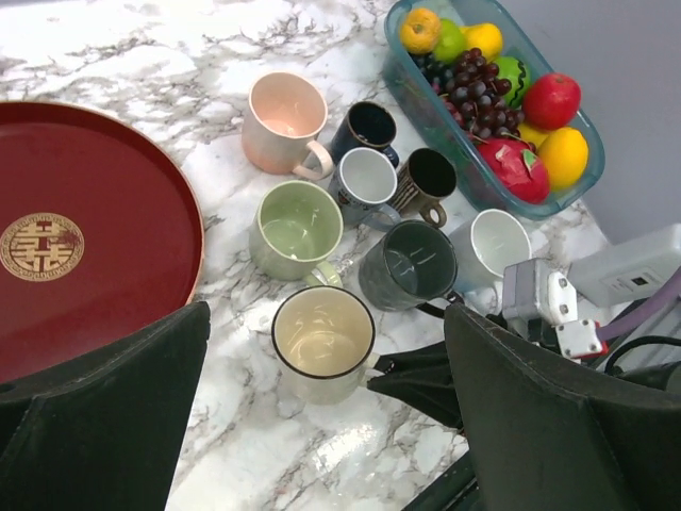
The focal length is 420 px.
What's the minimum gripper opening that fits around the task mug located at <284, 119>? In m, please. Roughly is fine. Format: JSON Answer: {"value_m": 0.09}
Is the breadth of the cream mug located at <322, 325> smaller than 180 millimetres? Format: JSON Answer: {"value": true}
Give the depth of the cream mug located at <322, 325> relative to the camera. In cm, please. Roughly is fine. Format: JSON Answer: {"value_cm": 39}
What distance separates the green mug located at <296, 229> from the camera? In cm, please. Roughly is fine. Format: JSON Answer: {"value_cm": 50}
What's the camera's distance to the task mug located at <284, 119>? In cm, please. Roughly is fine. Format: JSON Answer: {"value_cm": 51}
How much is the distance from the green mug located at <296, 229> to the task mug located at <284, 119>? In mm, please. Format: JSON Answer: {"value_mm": 135}
